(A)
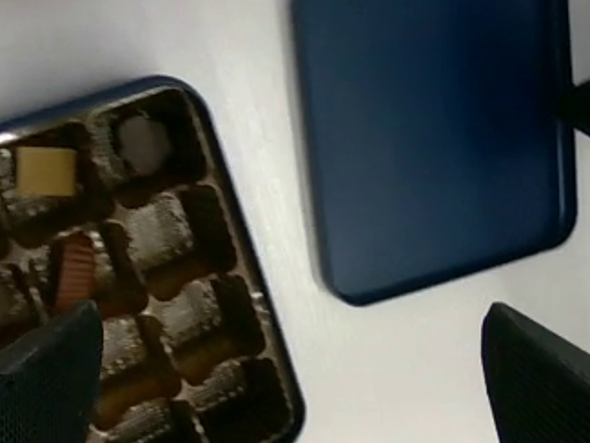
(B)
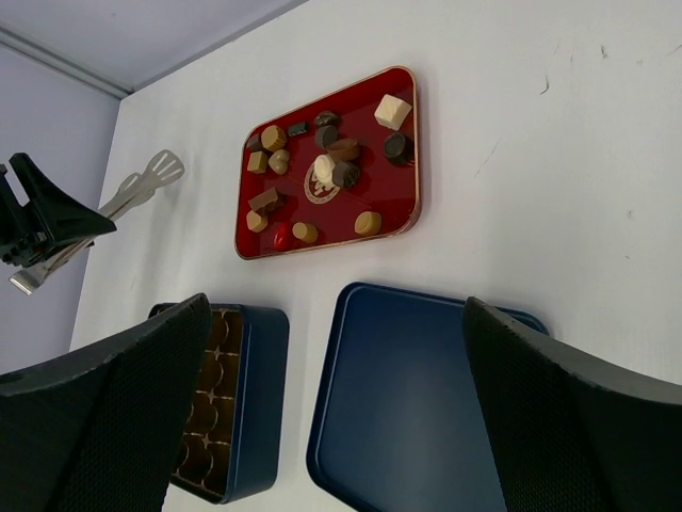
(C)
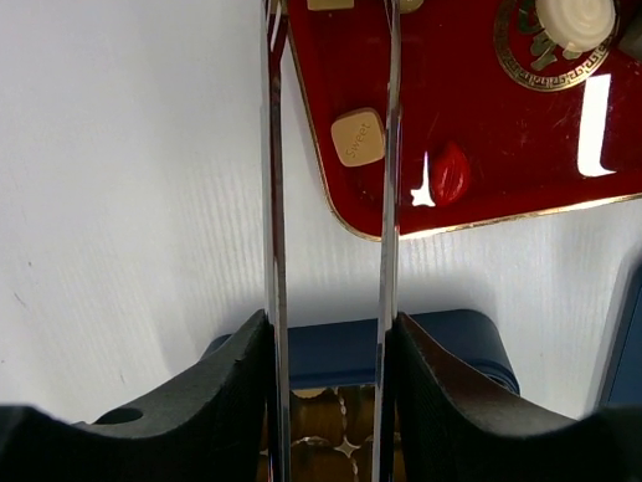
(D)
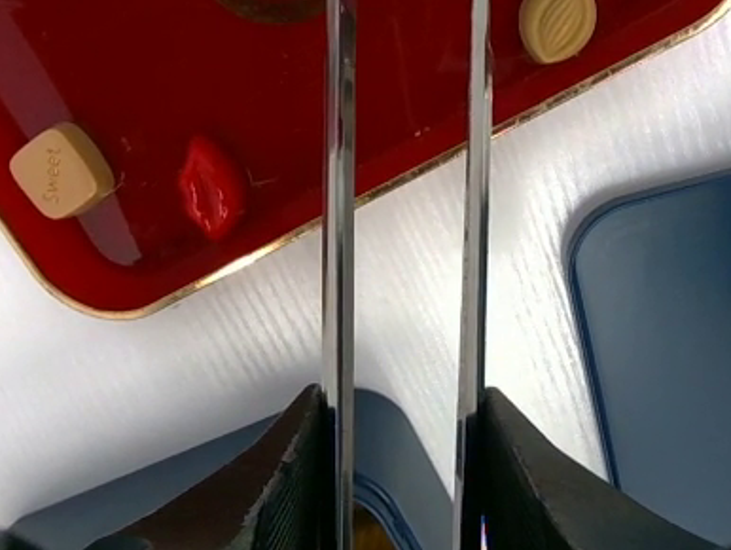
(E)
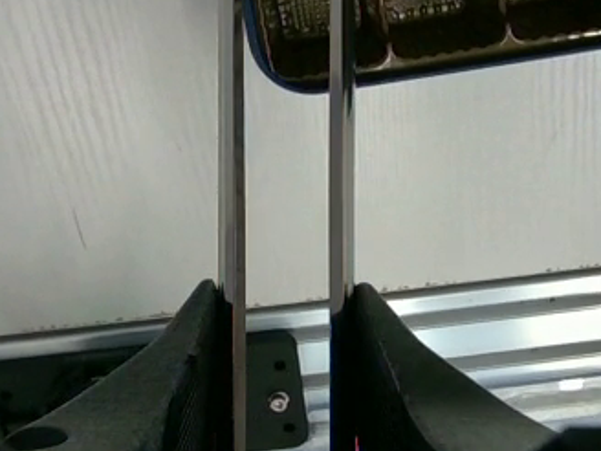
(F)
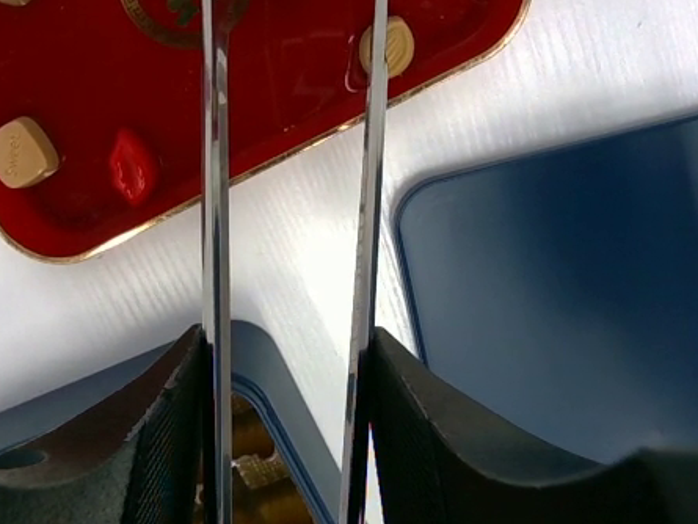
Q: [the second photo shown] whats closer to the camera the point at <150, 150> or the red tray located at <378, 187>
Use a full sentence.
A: Comparing the point at <150, 150> with the red tray located at <378, 187>, the nearer to the camera is the red tray located at <378, 187>.
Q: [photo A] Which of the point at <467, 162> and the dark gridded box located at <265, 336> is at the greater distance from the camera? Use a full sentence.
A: Between the point at <467, 162> and the dark gridded box located at <265, 336>, the one lying at greater depth is the point at <467, 162>.
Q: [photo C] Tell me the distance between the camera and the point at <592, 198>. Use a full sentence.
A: Looking through the camera, the point at <592, 198> is about 23.0 cm away.
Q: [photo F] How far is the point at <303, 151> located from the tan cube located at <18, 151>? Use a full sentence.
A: A straight line from the point at <303, 151> to the tan cube located at <18, 151> would be 12.1 cm long.
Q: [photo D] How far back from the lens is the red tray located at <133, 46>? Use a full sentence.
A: Seen from the camera, the red tray located at <133, 46> lies at a depth of 23.9 cm.
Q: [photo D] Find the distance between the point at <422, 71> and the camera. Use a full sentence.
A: The estimated depth of the point at <422, 71> from the camera is 22.8 cm.
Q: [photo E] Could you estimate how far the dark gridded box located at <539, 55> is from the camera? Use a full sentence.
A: From where the picture was taken, the dark gridded box located at <539, 55> is about 25.4 cm away.
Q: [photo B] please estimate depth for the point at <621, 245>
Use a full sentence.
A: From where the picture was taken, the point at <621, 245> is about 27.2 cm away.
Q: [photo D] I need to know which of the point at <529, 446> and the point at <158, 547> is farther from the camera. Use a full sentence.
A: Between the point at <529, 446> and the point at <158, 547>, the greater distance from the camera belongs to the point at <529, 446>.
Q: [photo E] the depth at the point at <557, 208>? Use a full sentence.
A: Looking through the camera, the point at <557, 208> is about 34.2 cm away.
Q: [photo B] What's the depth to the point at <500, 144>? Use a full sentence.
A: The point at <500, 144> has a depth from the camera of 33.6 cm.
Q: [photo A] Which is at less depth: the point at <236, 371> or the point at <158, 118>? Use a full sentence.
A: Weighing the point at <236, 371> against the point at <158, 118> for camera distance, the nearer is the point at <158, 118>.
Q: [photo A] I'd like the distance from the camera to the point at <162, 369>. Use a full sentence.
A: The point at <162, 369> appears at a camera distance of 33.0 cm.
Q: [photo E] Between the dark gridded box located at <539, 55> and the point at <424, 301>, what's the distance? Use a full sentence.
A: The dark gridded box located at <539, 55> and the point at <424, 301> are 14.7 cm apart.
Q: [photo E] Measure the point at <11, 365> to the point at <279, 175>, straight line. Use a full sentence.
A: Taking depth into account, the point at <11, 365> and the point at <279, 175> are 17.2 cm apart.
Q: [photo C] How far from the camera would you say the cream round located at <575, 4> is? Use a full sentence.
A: The cream round located at <575, 4> lies at roughly 20.6 cm from the camera.
